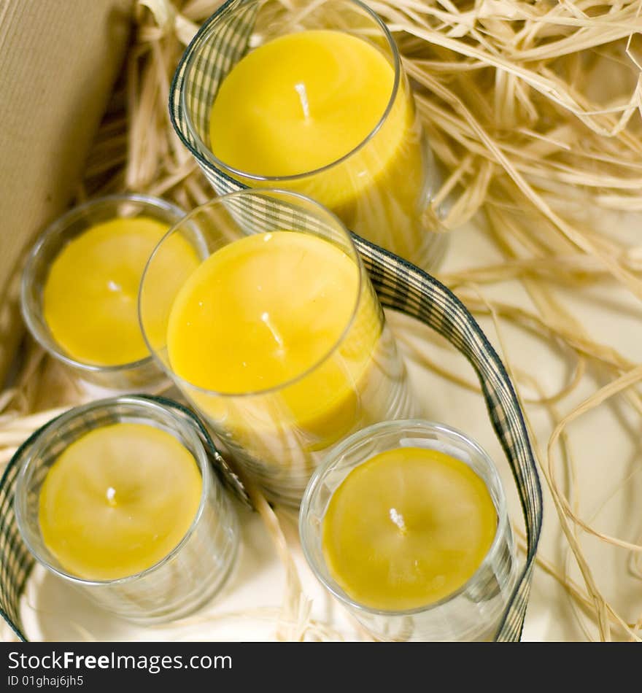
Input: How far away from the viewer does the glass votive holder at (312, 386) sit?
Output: Somewhere near 0.440 m.
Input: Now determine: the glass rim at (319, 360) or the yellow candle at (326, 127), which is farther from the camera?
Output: It would be the yellow candle.
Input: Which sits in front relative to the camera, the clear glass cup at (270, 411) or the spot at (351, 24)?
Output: The clear glass cup at (270, 411).
